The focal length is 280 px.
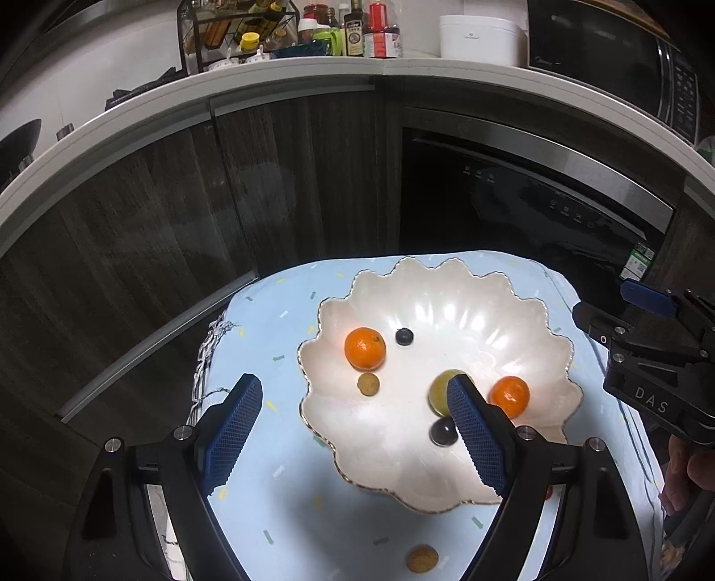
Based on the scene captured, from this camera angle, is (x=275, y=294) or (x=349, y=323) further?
(x=275, y=294)

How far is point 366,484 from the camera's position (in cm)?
16.9

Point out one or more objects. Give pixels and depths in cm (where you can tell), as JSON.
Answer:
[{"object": "white scalloped bowl", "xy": [447, 313], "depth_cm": 33.2}, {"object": "yellow-green fruit", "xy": [437, 385], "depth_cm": 24.3}, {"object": "oven", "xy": [536, 206], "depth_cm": 40.6}, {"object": "small brownish fruit", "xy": [368, 384], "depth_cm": 27.5}, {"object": "small brown fruit", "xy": [421, 557]}, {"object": "blueberry", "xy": [405, 336], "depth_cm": 31.6}]

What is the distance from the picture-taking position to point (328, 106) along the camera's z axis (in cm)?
42.4

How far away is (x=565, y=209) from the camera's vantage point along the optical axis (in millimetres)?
359

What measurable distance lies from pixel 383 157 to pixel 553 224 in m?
0.416

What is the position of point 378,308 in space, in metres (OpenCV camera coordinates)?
(0.030, 0.003, 0.325)

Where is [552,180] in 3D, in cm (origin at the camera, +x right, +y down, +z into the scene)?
(34.9, -22.1, 35.3)

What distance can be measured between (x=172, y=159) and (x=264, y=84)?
18.8 centimetres

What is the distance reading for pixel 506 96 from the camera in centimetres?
31.8

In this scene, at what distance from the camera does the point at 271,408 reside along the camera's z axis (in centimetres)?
27.6

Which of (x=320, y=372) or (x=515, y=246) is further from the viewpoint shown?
(x=515, y=246)

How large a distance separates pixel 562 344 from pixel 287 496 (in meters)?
0.321

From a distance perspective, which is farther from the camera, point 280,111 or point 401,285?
point 280,111

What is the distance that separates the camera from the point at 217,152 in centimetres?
34.5

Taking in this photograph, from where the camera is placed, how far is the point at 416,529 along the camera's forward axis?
0.599ft

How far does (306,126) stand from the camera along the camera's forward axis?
1.391 ft

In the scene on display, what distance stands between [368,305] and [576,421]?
0.298m
